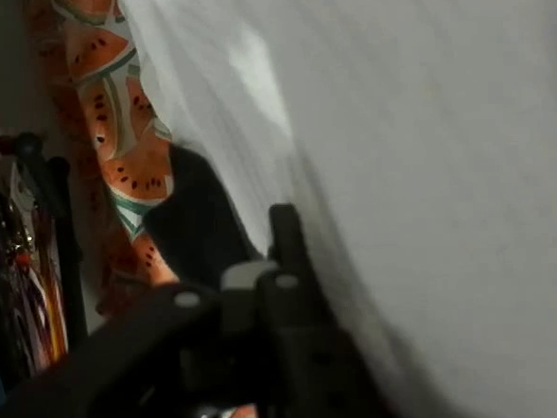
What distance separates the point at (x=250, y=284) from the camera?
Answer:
It's roughly 135 mm from the lens.
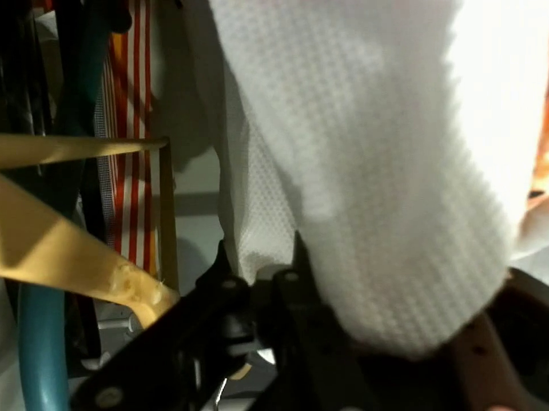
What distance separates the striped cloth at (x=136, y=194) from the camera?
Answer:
It's roughly 428 mm from the lens.
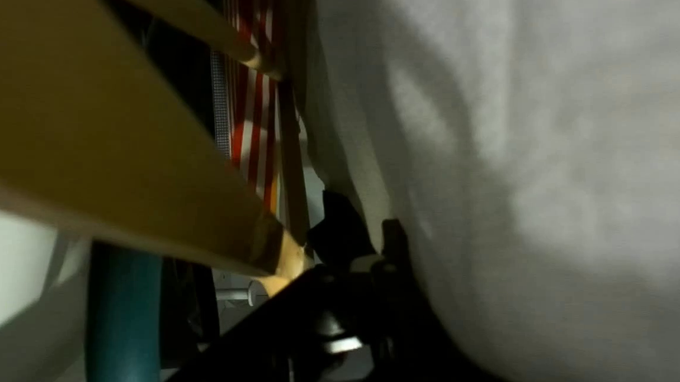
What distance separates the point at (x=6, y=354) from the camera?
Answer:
It's roughly 185 mm from the lens.
